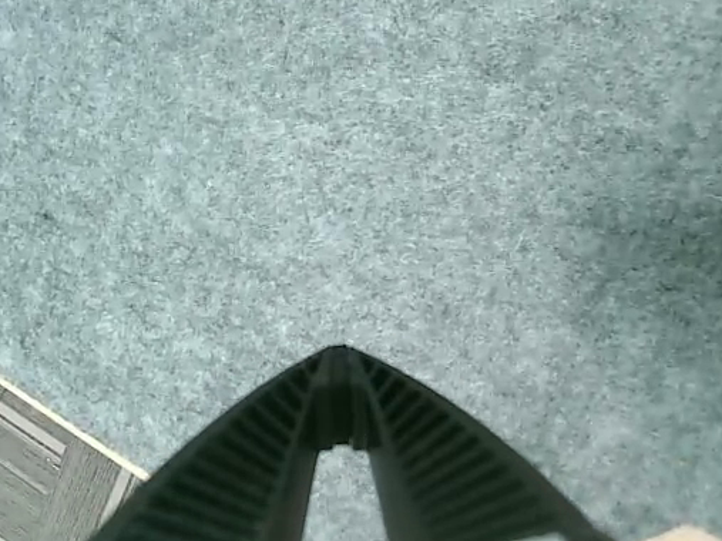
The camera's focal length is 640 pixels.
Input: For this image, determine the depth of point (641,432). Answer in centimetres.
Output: 20.6 cm
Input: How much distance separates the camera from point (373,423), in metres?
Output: 0.111 m
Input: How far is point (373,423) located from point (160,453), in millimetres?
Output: 188 mm
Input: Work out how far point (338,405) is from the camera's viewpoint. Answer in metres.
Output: 0.119 m
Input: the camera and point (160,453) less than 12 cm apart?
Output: nope
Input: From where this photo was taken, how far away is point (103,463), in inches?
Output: 45.1 in
